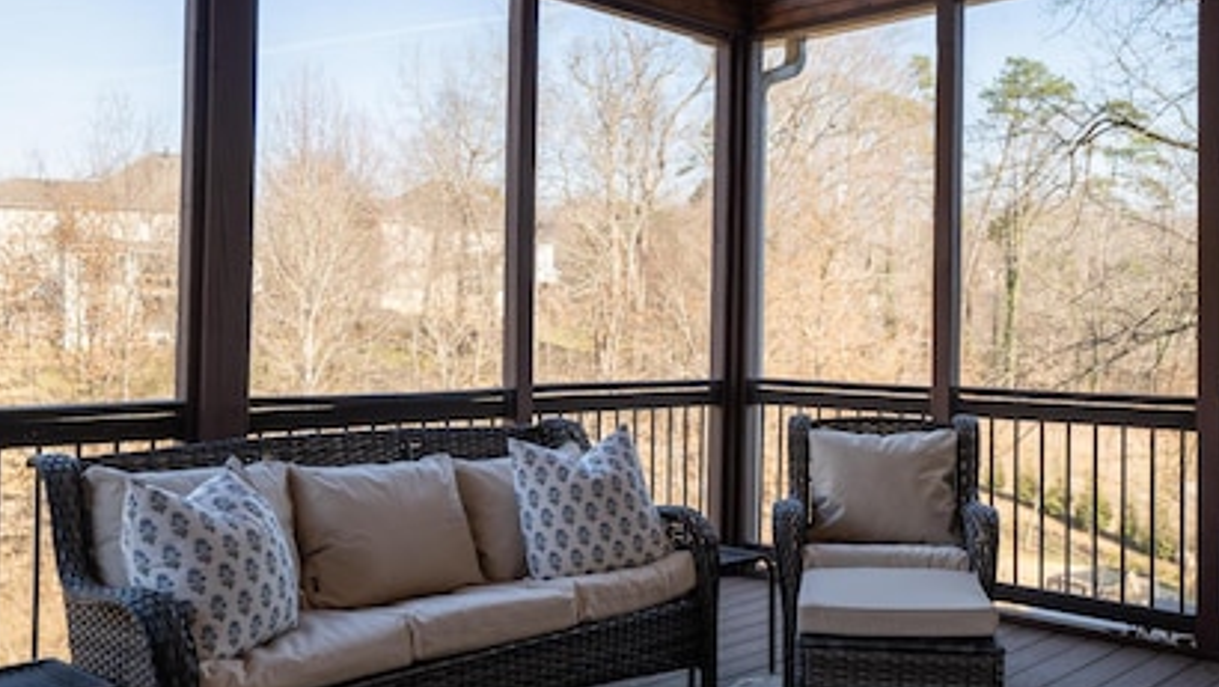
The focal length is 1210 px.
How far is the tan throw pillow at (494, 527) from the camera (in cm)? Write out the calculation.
Opposite edges: (482, 459), (500, 582)
Physical size ≈ 39.3 cm
Size in pixels = √((500 - 482)² + (582 - 459)²) = 124 px
Depth = focal length × physical size / size in pixels = 1210 × 39.3 / 124 = 383.5 cm
